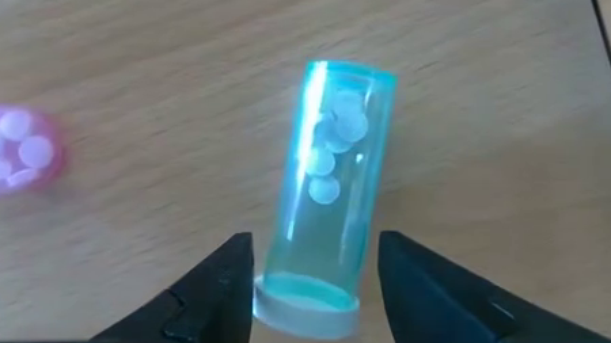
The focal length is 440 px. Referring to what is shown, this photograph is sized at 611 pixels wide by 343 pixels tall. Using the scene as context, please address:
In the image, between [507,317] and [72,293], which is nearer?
[507,317]

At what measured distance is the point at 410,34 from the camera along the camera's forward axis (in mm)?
119

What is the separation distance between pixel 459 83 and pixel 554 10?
0.103ft

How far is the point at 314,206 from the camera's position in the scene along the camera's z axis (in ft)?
0.354

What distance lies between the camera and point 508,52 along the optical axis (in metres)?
0.121

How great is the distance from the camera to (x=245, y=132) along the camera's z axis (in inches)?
4.71

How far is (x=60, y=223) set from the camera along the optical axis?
0.120m

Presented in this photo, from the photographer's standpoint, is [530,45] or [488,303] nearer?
[488,303]

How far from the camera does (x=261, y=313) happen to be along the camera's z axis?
10.6 centimetres

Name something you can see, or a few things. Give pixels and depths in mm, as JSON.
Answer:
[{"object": "upright pale green pill bottle", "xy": [321, 201], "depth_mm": 108}]

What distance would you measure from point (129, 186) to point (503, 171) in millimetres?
104

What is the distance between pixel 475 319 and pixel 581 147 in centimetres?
8.3

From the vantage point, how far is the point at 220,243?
0.123 meters

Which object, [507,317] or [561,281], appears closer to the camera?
[507,317]

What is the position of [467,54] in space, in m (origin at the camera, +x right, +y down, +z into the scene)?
(0.043, -0.031, 0.121)

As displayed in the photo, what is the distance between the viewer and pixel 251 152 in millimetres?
120

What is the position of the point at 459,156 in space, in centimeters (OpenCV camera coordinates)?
(4.2, -0.4, 12.4)

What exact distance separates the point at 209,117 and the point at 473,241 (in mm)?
82
